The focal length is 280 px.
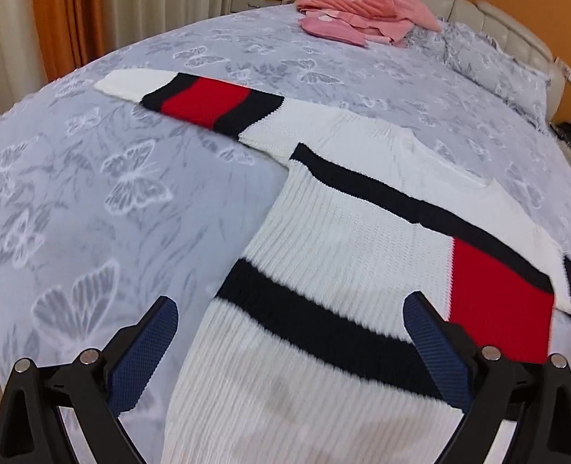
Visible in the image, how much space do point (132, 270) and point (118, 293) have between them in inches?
1.05

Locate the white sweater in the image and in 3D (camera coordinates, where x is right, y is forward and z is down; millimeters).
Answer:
(335, 328), at (43, 230, 84)

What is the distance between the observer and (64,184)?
0.863ft

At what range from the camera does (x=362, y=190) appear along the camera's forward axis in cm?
33.8

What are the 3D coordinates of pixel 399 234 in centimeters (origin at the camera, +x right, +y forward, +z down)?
(13.3, 30.9, 0.4)

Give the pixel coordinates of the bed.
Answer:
(62, 192)

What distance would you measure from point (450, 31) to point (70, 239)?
5.353 feet

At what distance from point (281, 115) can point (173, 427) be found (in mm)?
413

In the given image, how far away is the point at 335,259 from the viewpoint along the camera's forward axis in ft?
0.887

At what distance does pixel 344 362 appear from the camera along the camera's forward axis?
213mm

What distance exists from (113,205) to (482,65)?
1494mm

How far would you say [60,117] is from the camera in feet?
1.082

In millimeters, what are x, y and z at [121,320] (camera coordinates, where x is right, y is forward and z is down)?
(-139, 202, 78)

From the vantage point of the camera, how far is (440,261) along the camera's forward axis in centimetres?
29.5

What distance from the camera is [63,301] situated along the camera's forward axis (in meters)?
0.194

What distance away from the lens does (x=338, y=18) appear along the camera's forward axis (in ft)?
3.055

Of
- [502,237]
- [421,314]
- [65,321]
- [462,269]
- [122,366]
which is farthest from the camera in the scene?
[502,237]

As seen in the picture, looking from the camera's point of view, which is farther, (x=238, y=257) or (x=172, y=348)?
(x=238, y=257)
